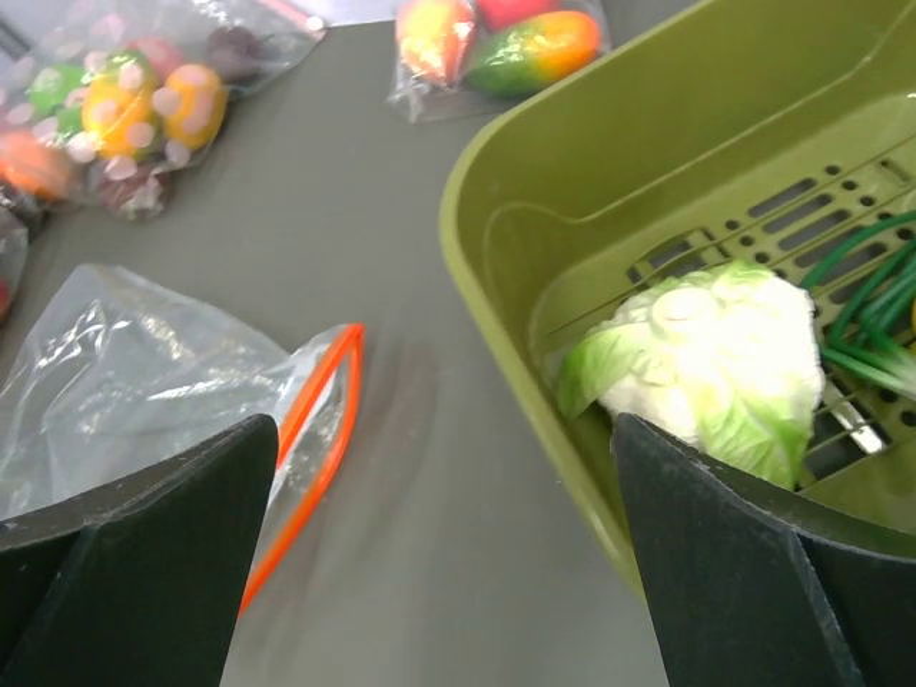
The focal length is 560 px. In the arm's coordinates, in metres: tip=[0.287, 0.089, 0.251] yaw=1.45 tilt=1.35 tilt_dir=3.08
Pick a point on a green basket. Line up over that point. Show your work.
Green basket: pixel (746, 132)
Spot straight below the gripper: (551, 545)
Error right in the picture ~ 0.155 m
Error up in the picture ~ 0.241 m
Picture right, in the arm's axes = (cos(yaw), sin(yaw)) = (cos(1.45), sin(1.45)) = (0.121, 0.993)
Picture up, in the arm's axes = (-sin(yaw), cos(yaw)) = (-0.993, 0.121)
Move = error right * picture right + error up * picture up = 0.155 * (0.121, 0.993) + 0.241 * (-0.993, 0.121) = (-0.221, 0.183) m
Target = tip + move = (0.287, 0.089) + (-0.221, 0.183) = (0.066, 0.272) m
Distance to move = sqrt((-0.221)**2 + 0.183**2) = 0.287 m
Lined up to begin with (within 0.02 m)? 0.287 >= 0.02, so no
